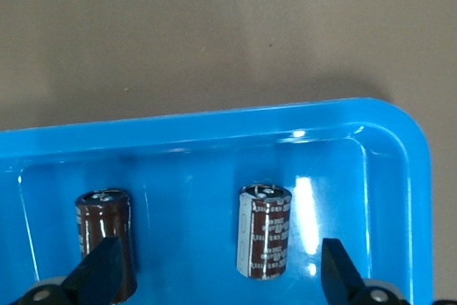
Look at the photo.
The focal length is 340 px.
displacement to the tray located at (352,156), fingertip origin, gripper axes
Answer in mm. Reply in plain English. Head 76 millimeters to the right, 41 millimeters up and 44 millimeters forward.
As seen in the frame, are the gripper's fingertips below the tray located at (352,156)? Yes.
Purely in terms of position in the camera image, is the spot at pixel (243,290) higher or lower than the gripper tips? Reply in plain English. The spot at pixel (243,290) is lower in the camera image.
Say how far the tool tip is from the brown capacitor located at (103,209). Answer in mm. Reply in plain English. The fingertips are 72 millimeters from the brown capacitor located at (103,209).
